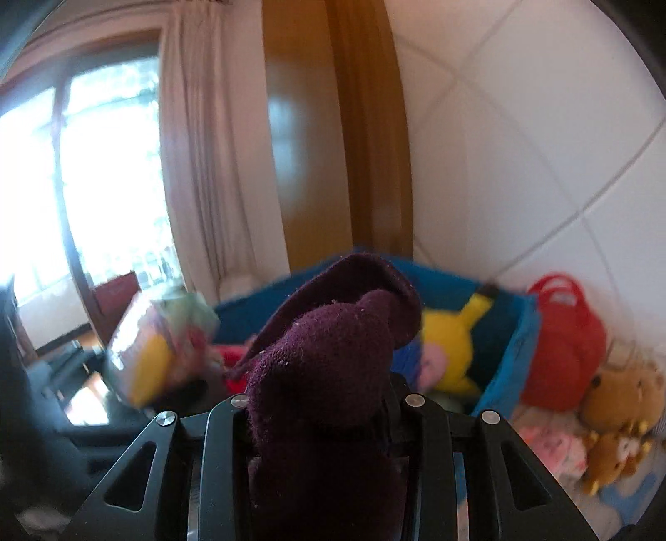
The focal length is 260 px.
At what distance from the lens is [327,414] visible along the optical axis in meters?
0.068

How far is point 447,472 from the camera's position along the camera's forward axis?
45 millimetres

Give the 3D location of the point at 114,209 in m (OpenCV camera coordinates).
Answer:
(-1.158, -0.407, 0.993)

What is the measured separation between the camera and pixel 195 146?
937 millimetres

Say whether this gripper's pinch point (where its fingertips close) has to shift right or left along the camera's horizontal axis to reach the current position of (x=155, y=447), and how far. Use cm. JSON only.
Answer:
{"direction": "left", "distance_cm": 5.2}

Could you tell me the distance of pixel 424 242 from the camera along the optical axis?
64.3cm

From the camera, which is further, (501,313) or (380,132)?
(380,132)

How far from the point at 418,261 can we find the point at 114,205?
4.882 ft

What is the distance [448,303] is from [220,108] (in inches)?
52.21

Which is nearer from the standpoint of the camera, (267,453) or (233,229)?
(267,453)

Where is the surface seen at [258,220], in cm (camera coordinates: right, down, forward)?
(-35.4, -32.8, 125.7)

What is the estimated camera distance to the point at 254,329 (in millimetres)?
422

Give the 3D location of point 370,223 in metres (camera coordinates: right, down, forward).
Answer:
(0.105, -0.152, 0.620)

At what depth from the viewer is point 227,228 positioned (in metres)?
1.260

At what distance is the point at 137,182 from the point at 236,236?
686 mm

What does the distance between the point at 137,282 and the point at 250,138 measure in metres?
0.945

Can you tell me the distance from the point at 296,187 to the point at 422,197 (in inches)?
13.97

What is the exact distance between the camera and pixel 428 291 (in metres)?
0.455

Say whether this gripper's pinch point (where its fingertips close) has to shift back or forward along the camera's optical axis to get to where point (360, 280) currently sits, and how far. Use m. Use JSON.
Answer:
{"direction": "forward", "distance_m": 0.036}

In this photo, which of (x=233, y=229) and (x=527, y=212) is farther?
(x=233, y=229)

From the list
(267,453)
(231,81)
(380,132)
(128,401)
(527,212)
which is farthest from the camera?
(231,81)

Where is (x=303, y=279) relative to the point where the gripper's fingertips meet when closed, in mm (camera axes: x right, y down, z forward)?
(-47, -46, 349)

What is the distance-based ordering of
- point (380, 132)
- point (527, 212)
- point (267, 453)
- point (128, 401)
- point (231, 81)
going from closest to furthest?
1. point (267, 453)
2. point (128, 401)
3. point (527, 212)
4. point (380, 132)
5. point (231, 81)

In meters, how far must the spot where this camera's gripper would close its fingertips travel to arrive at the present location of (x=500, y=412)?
0.164

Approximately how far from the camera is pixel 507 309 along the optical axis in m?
0.348

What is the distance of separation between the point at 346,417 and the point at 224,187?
1346 mm

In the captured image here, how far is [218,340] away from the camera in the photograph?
0.383 m
